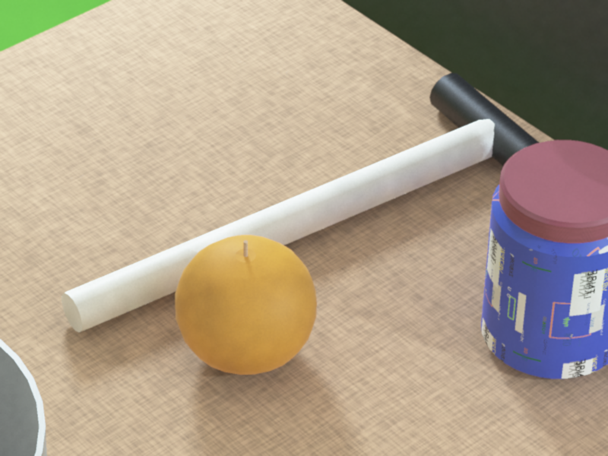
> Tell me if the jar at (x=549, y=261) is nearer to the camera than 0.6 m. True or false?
False.
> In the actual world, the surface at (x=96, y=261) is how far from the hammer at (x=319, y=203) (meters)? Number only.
0.14
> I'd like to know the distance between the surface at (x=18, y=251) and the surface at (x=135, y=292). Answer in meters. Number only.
0.10
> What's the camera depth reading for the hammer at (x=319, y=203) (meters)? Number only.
1.36
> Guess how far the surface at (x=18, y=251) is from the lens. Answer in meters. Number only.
1.36
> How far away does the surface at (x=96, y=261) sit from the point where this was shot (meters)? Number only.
1.36
